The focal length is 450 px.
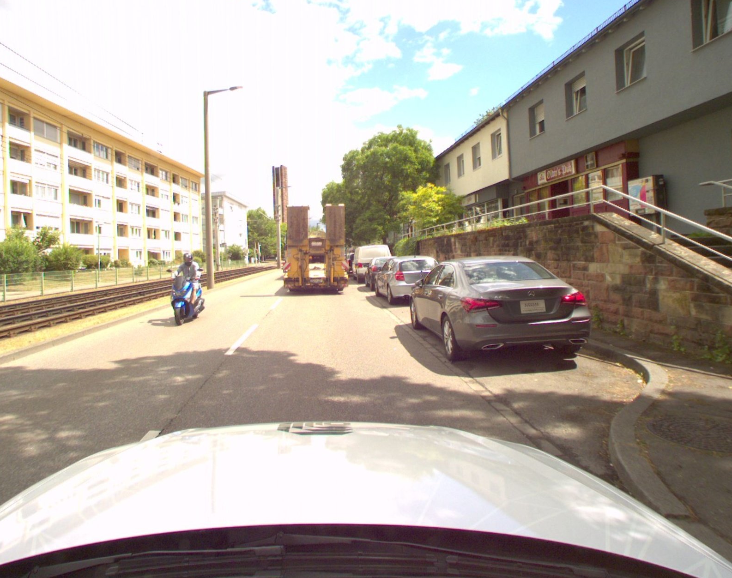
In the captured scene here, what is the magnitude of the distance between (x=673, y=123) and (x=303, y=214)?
11.3 m

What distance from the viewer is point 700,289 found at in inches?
234

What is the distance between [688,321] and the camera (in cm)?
619

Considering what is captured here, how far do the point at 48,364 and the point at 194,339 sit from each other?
2.49 meters

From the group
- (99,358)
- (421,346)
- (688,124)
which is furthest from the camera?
(688,124)

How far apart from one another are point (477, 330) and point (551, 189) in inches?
558

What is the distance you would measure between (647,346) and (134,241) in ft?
168

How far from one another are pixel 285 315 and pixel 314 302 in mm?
3458

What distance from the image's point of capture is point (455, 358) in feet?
22.1

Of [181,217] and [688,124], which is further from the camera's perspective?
[181,217]

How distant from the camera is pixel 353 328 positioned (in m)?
9.50

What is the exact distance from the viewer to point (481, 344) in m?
6.02

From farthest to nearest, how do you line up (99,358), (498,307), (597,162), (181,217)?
(181,217) → (597,162) → (99,358) → (498,307)

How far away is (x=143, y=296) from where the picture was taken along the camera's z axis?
1927 cm

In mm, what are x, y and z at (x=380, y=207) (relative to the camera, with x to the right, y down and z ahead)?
(718, -5022, 27840)

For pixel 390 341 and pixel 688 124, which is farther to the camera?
pixel 688 124

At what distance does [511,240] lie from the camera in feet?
36.5

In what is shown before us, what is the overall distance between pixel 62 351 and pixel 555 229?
919 cm

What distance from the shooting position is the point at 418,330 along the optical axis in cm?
920

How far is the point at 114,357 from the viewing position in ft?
21.7

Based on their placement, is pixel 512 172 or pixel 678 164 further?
pixel 512 172

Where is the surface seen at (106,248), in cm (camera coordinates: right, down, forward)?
(-2654, -398, 4244)

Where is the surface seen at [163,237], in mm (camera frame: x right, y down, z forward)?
(-26489, -6556, 54958)
